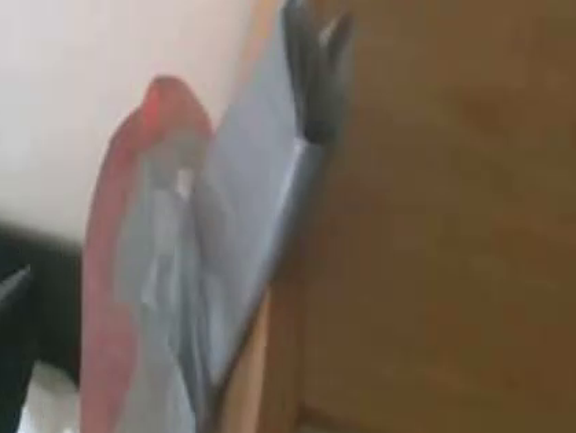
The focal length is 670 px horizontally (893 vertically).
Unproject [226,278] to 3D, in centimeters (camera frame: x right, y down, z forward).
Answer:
(-2.1, 1.6, 22.4)

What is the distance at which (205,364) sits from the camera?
0.233m

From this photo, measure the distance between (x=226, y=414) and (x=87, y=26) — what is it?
38.5 cm

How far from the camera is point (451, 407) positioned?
0.739 ft

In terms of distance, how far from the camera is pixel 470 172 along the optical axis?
275 mm

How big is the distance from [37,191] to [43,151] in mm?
52

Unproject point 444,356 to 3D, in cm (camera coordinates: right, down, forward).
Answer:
(5.4, 3.7, 23.3)

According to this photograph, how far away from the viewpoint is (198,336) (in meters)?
0.233

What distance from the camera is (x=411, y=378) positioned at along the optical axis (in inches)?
8.88

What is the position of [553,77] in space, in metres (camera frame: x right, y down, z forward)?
(0.122, -0.048, 0.316)

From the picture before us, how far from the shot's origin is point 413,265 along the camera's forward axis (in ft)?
0.808

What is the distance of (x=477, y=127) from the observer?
28.7cm

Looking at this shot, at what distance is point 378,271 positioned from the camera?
241mm

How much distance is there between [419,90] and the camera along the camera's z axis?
28.7cm
